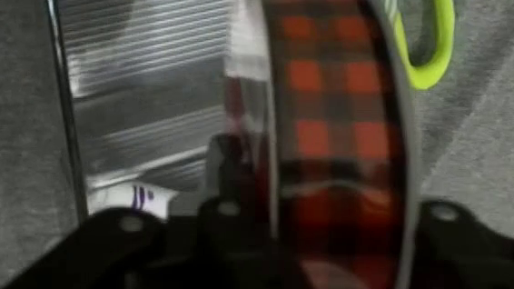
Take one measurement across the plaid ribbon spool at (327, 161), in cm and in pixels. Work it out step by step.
Real size: about 3.2 cm
Endpoints: (252, 167), (407, 155)
Size in pixels = sqrt((407 - 252)^2 + (167 - 155)^2) = 155 px
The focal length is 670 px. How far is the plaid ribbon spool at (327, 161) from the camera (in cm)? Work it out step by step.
Distance from the camera = focal length * real size / size in pixels = 670 * 3.2 / 155 = 13.8 cm
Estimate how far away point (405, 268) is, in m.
0.13
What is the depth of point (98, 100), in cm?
27.8
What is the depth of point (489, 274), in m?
0.10
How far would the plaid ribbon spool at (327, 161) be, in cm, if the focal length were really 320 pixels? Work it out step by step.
Distance from the camera = focal length * real size / size in pixels = 320 * 3.2 / 155 = 6.6 cm
